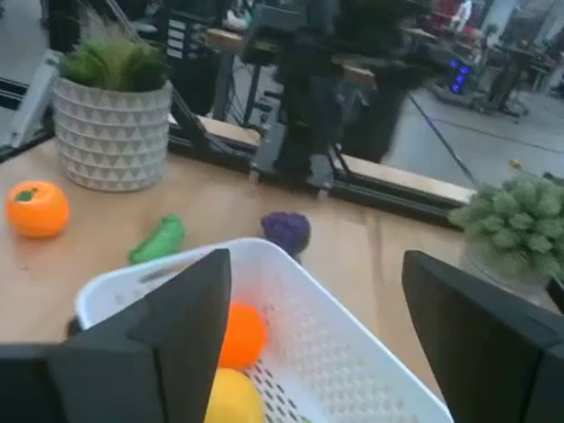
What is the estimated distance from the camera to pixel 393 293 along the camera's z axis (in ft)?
1.41

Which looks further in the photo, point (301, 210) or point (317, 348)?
point (301, 210)

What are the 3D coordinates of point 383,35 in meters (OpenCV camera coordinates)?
(0.082, -0.142, 0.306)

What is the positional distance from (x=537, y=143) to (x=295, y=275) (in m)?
5.17

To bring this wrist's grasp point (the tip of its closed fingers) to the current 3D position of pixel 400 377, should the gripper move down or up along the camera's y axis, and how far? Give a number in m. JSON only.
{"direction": "down", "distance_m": 0.082}

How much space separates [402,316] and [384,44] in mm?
265

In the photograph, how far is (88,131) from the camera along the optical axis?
1.368 ft

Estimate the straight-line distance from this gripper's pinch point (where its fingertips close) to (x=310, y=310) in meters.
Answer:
0.18

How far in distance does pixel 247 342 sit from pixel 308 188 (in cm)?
33.4

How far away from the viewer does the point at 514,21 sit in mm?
4131

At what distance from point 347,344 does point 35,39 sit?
4.35 m

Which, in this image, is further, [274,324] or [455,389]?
[274,324]

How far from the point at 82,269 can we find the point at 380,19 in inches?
13.31

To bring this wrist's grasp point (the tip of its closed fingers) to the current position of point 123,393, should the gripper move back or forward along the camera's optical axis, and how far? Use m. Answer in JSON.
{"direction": "back", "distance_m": 0.056}

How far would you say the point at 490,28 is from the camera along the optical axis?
4.21 m

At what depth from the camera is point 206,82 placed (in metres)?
1.94

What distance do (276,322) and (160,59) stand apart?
335mm

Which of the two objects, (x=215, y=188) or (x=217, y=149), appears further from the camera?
(x=217, y=149)

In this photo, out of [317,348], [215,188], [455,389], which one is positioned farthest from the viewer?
[215,188]

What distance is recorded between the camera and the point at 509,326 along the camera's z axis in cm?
6.7

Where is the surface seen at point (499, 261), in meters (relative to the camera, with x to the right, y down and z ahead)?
(0.238, 0.054, 0.417)

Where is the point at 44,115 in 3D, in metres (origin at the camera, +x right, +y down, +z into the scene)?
(-0.343, -0.138, 0.535)

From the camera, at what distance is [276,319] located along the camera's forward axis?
30.5 centimetres

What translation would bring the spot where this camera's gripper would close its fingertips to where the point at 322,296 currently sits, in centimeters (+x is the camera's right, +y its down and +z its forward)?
(2.0, 4.2, 16.0)

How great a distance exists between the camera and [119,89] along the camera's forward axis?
41.8 cm

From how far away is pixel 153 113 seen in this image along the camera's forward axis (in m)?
0.44

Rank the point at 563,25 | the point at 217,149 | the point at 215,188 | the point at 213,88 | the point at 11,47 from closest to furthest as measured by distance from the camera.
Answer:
the point at 215,188
the point at 217,149
the point at 213,88
the point at 11,47
the point at 563,25
